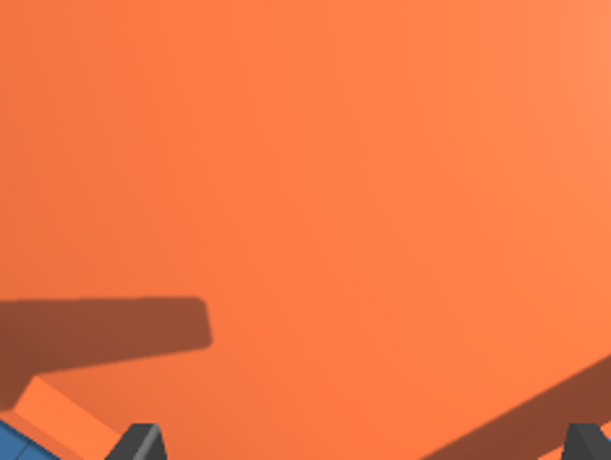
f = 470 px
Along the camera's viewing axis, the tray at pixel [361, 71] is 0.110 m out.
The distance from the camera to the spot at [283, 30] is 0.109 m.
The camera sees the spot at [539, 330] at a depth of 0.135 m.
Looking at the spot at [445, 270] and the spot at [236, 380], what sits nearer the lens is the spot at [445, 270].
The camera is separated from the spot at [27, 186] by 0.137 m.
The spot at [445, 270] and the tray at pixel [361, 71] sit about 0.060 m from each other.
